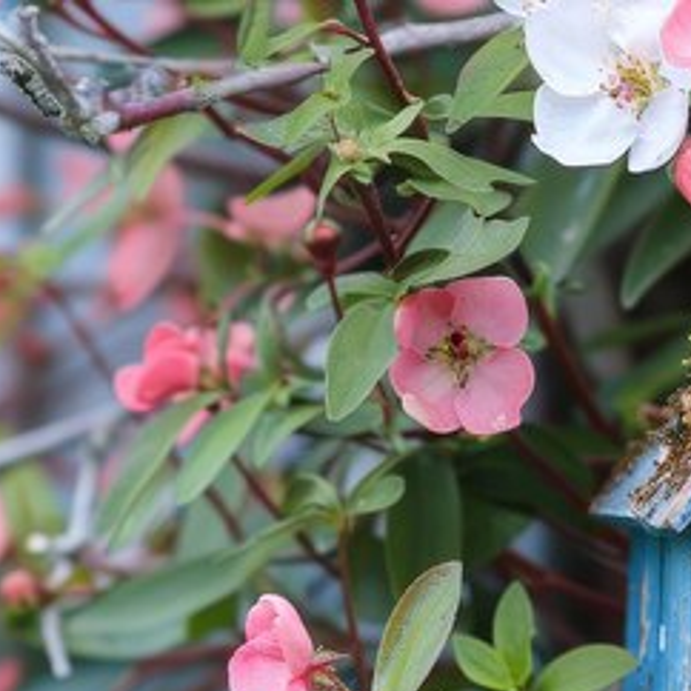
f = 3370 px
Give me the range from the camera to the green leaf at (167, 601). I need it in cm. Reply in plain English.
The range from the camera to the green leaf at (167, 601) is 103.8 cm.
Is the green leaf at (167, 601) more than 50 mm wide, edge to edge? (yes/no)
no
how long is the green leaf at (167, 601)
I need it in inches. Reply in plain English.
The actual length of the green leaf at (167, 601) is close to 3.1 in.
